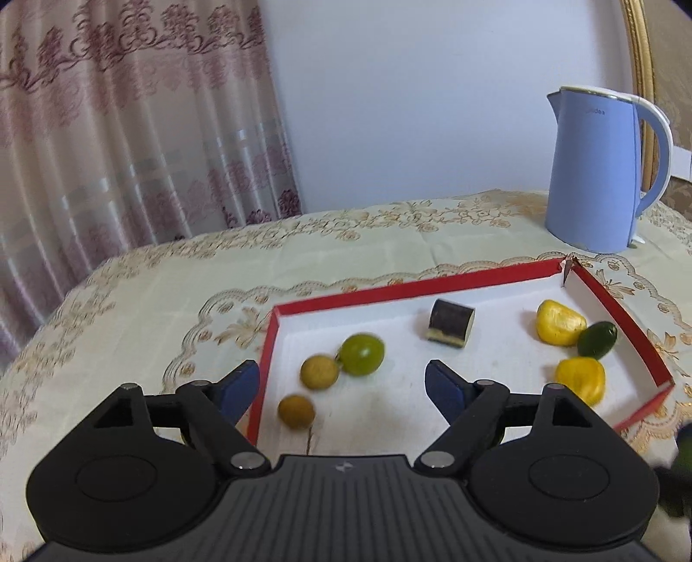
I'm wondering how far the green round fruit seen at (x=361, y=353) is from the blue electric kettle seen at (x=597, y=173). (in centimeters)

Roughly 39.0 cm in a straight line.

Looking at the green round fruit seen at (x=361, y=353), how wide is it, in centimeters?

Best guess: 3.5 cm.

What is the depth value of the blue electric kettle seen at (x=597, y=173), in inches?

Somewhere near 12.3 in.

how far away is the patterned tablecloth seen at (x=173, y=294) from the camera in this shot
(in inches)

About 16.6 in.

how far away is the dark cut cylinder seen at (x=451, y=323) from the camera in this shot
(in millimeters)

Roughly 250 mm.

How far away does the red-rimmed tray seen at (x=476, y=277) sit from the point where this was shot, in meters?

0.299 m, roughly.

